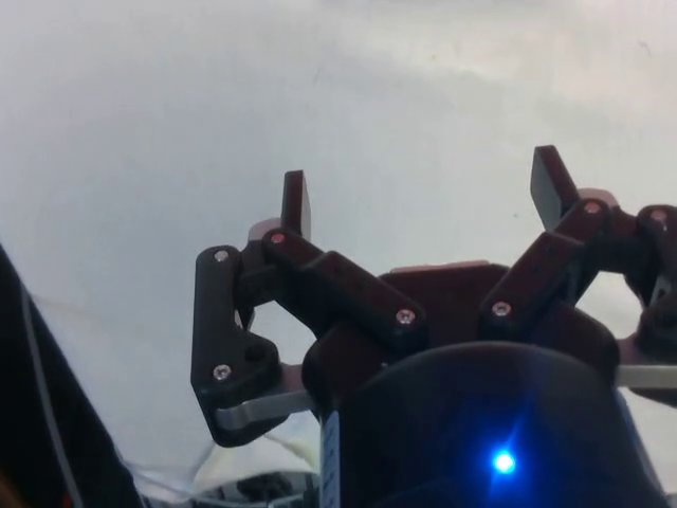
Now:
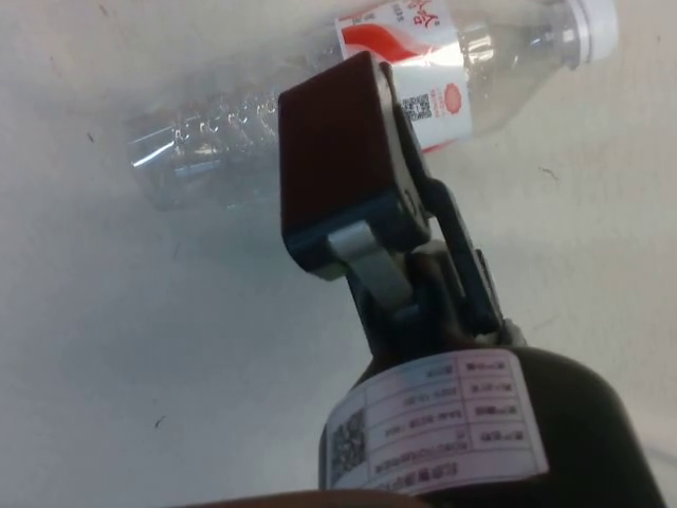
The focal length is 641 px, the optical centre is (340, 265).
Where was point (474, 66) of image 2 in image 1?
out of view
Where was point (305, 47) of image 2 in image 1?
out of view
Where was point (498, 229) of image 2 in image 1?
[592, 100]
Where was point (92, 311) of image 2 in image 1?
[232, 126]
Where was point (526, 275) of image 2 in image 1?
[604, 151]
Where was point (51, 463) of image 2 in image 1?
[154, 275]
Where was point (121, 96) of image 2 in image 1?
out of view
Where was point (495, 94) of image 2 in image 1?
out of view
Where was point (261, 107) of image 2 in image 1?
out of view
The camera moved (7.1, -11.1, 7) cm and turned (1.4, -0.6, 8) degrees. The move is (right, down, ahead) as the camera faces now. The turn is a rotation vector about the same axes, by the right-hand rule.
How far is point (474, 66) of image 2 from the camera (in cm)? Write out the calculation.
Same point in image 1: out of view, so can't triangulate
Depth ≈ 27.5 cm
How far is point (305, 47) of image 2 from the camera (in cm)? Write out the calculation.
Same point in image 1: out of view, so can't triangulate
Depth ≈ 31.9 cm
